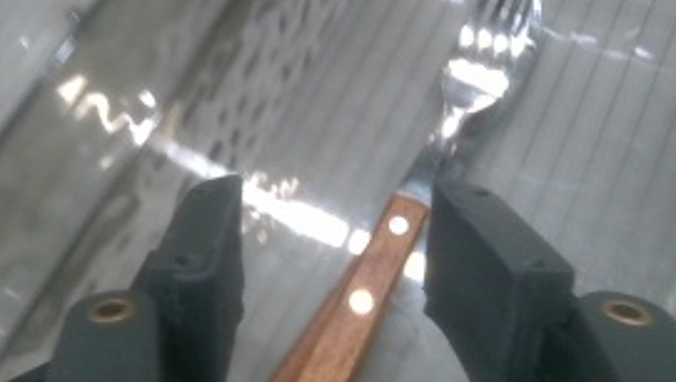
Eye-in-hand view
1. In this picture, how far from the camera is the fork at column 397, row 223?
17.7 cm
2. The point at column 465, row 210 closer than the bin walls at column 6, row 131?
yes
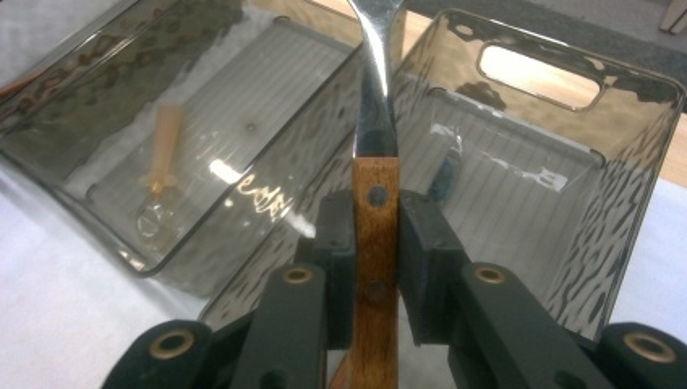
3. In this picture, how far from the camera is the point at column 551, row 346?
5.1 cm
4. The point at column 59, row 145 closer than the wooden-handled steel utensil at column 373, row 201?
no
